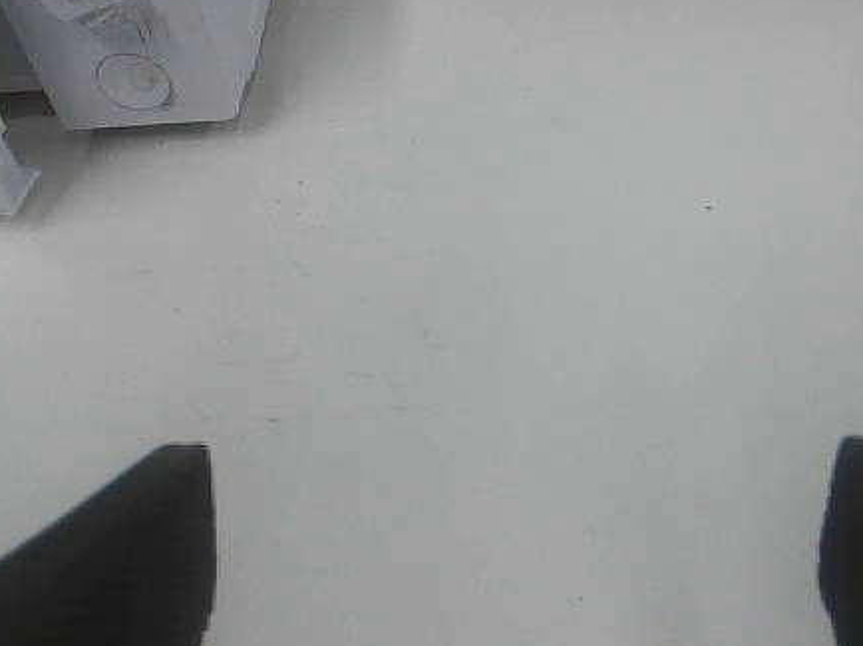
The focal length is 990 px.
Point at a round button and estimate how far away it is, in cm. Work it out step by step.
Position in the image: (132, 82)
Edges: (98, 82), (170, 82)
Size in the image = 170 - 98 = 72 px
True size ~ 3.5 cm
Distance = focal length * true size / size in the image = 990 * 3.5 / 72 = 48.1 cm
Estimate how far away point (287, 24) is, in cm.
61.0
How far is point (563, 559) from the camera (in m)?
0.376
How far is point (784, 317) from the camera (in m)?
0.448
